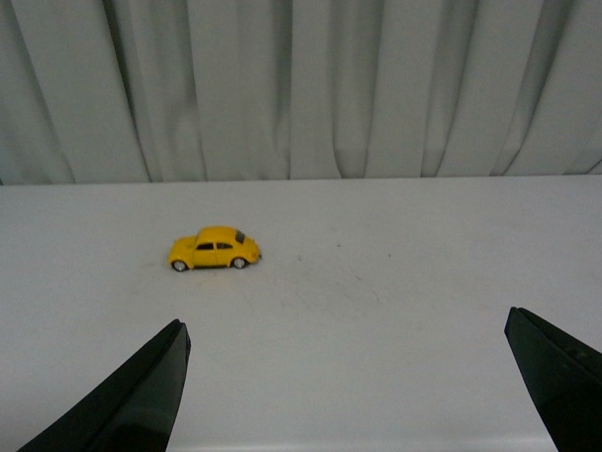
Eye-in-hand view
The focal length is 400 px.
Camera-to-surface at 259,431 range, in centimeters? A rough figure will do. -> about 34 centimeters
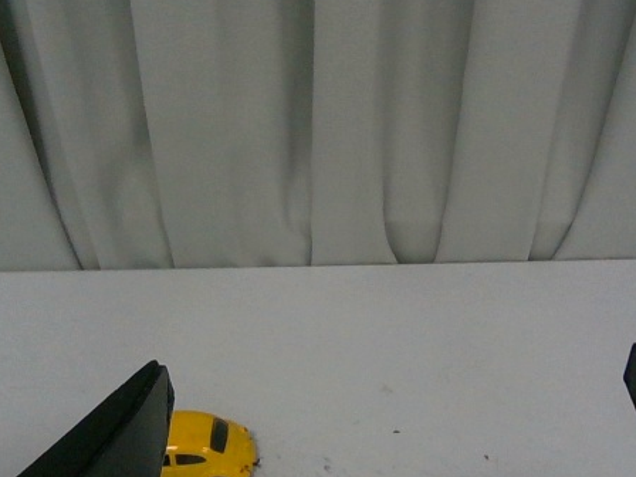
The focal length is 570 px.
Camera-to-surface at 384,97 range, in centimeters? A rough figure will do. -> about 47 centimeters
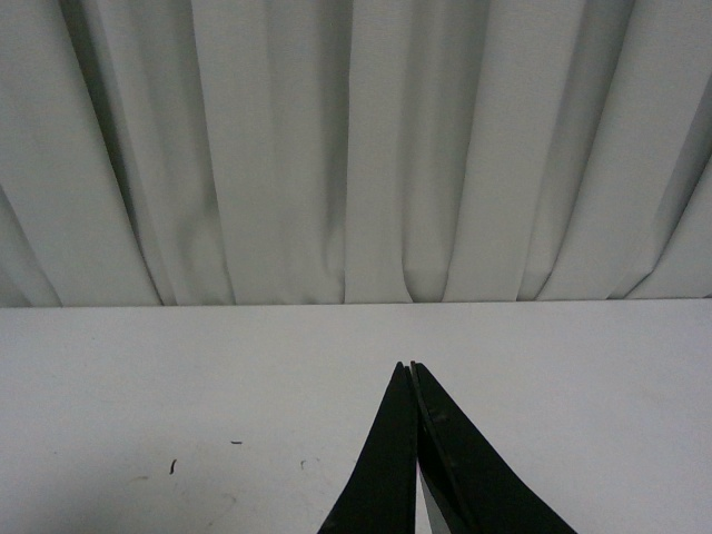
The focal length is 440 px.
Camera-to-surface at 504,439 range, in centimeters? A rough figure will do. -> about 40 centimeters
